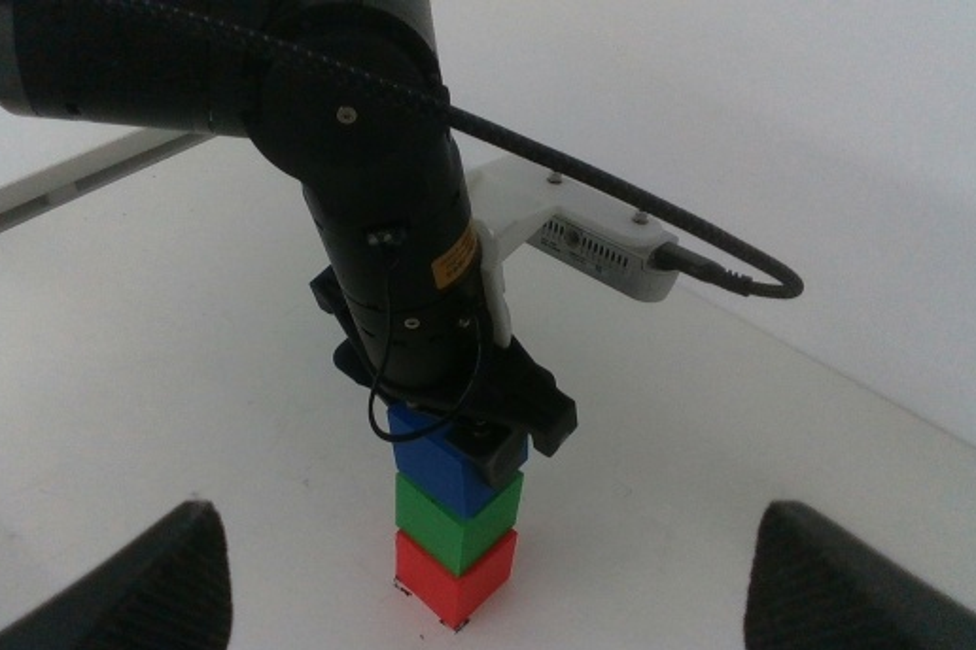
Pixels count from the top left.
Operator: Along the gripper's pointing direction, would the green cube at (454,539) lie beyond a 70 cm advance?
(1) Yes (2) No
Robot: 2
